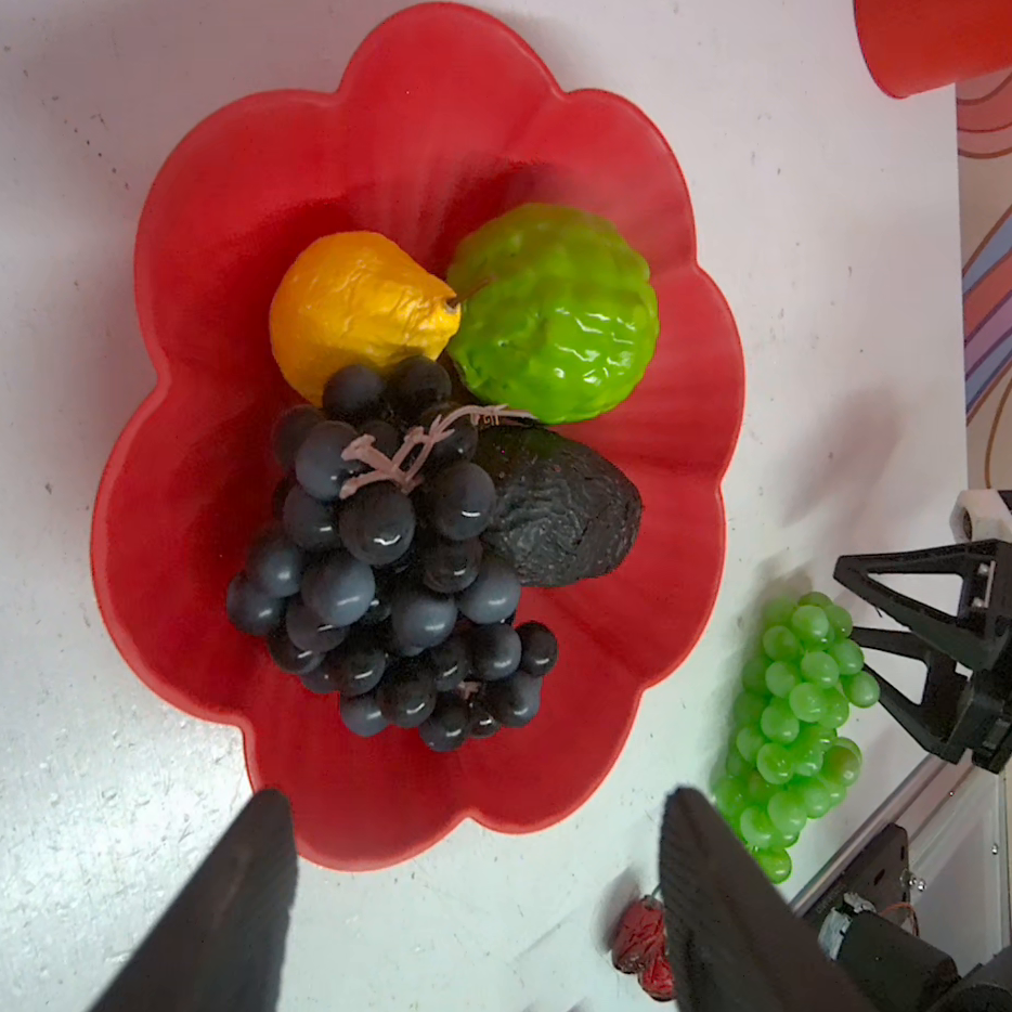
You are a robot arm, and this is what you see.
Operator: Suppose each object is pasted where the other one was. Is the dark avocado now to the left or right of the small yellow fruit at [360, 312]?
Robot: Left
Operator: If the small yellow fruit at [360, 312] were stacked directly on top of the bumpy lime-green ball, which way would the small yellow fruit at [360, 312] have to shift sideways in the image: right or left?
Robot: Right
